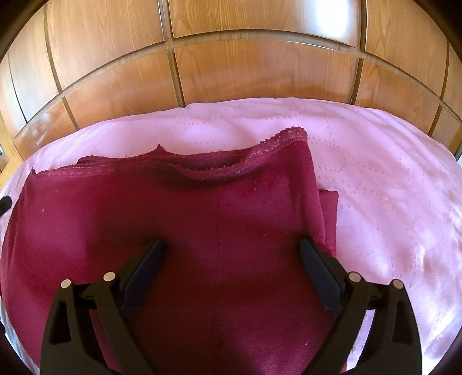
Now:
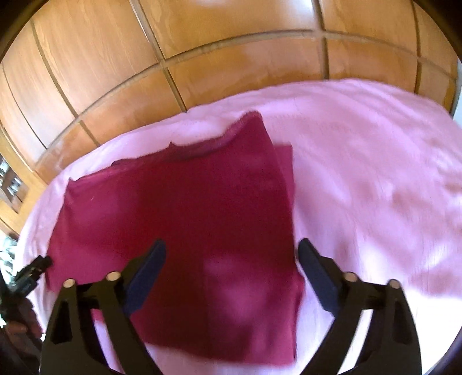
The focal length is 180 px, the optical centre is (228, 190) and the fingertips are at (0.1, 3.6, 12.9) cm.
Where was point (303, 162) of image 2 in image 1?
[347, 216]
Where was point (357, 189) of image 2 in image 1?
[398, 256]
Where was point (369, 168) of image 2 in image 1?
[407, 226]
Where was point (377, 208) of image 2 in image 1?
[414, 280]
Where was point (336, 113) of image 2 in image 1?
[372, 148]
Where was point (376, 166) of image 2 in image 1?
[411, 224]
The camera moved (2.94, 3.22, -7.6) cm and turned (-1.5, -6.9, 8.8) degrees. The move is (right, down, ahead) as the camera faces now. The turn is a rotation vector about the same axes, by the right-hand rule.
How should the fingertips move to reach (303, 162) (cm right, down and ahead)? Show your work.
Same point in image 1: (347, 216)
Lens distortion: too large to triangulate
Depth ≈ 19.2 cm
Right of the camera ≈ 8.6 cm
Down from the camera ≈ -3.3 cm
From the fingertips = (right, down, depth) − fingertips = (8.6, -3.3, 19.2) − (0.1, 3.6, 12.9) = (8.5, -6.9, 6.3) cm
Would closing now pinch that exact spot? no
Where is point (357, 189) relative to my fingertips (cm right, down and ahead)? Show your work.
Same point in image 1: (398, 256)
Lens distortion: too large to triangulate
Depth ≈ 15.4 cm
Right of the camera ≈ 13.6 cm
Down from the camera ≈ -0.1 cm
From the fingertips = (right, down, depth) − fingertips = (13.6, -0.1, 15.4) − (0.1, 3.6, 12.9) = (13.5, -3.7, 2.5) cm
Would closing now pinch that exact spot? no
